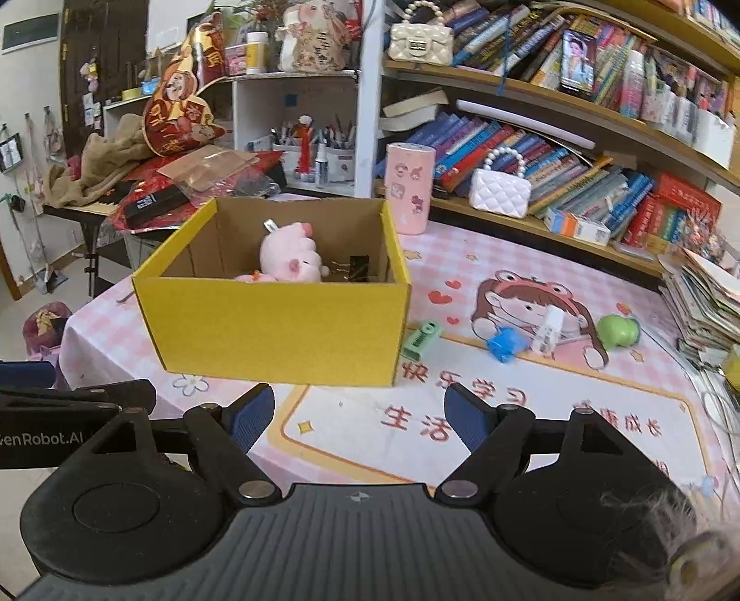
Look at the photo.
From this vantage point, how far off is the surface at (89, 156)? Use a full sentence. Answer: In camera coordinates, the surface at (89, 156) has a depth of 775 millimeters.
Is the separation between the pink plush pig at pixel (289, 259) and the camera under 600 millimeters? Answer: yes
Which of these is closer to the viewer: the surface at (221, 375) or the surface at (418, 277)? Use a full sentence. Answer: Between the surface at (221, 375) and the surface at (418, 277), the one more in the foreground is the surface at (221, 375).
